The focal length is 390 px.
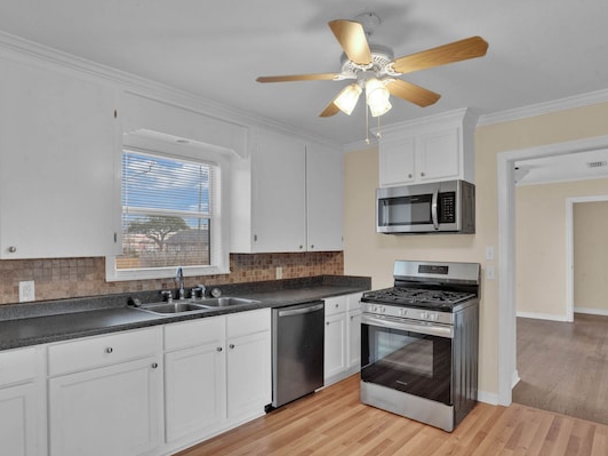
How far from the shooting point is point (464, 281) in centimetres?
342

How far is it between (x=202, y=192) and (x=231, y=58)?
1358mm

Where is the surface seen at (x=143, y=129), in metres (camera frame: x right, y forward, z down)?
(-1.10, 2.65, -0.67)

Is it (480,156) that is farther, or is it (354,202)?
(354,202)

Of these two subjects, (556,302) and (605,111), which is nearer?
(605,111)

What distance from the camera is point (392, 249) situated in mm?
4035

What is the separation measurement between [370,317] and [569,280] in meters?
5.18

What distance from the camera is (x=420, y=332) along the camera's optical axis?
117 inches

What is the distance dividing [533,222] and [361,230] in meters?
4.47

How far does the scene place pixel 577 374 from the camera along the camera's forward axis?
3.98 meters

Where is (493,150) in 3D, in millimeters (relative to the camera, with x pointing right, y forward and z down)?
(1638, 3428, -673)

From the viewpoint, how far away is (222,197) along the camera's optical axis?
346 centimetres

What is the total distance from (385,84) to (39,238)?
6.79ft

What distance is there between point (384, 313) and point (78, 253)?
2.25 metres

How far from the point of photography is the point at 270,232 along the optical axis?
3.53 metres

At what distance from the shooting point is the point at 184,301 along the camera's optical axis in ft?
9.87

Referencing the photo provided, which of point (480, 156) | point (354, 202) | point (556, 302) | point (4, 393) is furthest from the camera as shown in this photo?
point (556, 302)

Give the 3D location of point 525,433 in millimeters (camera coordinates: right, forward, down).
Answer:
(1571, 2790, 1464)

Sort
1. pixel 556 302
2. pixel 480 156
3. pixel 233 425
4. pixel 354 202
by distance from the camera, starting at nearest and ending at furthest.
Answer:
pixel 233 425, pixel 480 156, pixel 354 202, pixel 556 302

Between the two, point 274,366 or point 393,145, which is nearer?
point 274,366

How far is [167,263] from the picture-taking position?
3.11 metres

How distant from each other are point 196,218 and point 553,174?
5.76m

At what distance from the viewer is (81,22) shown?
1899mm
